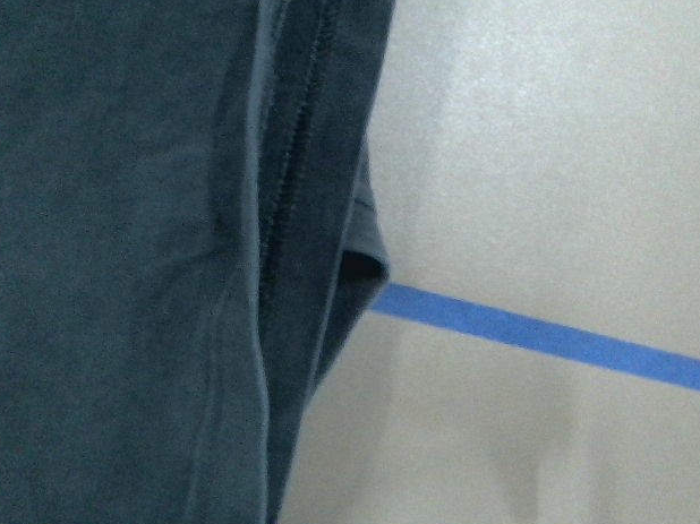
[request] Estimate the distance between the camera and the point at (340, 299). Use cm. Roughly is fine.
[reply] 15
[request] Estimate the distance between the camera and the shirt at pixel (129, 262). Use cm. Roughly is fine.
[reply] 14
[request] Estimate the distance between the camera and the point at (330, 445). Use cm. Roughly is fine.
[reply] 15
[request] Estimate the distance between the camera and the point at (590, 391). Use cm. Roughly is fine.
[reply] 16
